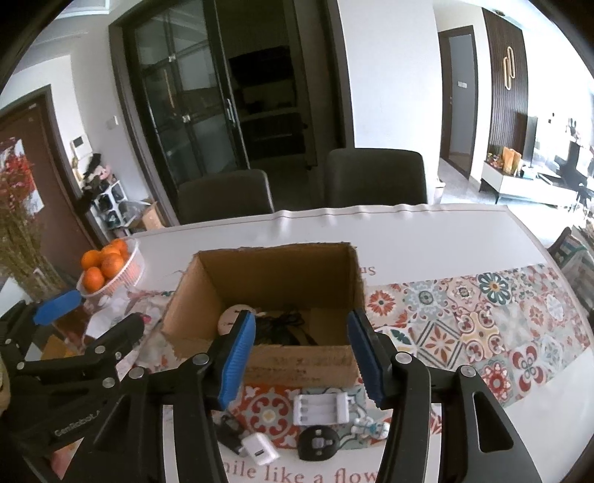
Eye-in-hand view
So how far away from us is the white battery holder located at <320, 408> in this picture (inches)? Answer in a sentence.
From the lens, the white battery holder located at <320, 408> is about 10.5 in away.
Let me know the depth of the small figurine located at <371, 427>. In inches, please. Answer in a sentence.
The small figurine located at <371, 427> lies at roughly 8.6 in from the camera.
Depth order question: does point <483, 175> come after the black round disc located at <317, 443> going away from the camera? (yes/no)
yes
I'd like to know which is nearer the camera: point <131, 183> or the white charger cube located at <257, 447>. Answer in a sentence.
Comparing point <131, 183> and the white charger cube located at <257, 447>, the smaller distance from the camera belongs to the white charger cube located at <257, 447>.
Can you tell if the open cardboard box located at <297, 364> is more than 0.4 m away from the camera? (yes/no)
no
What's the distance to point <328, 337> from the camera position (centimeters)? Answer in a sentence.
Relative to the camera, point <328, 337> sits at a depth of 34.2 cm.
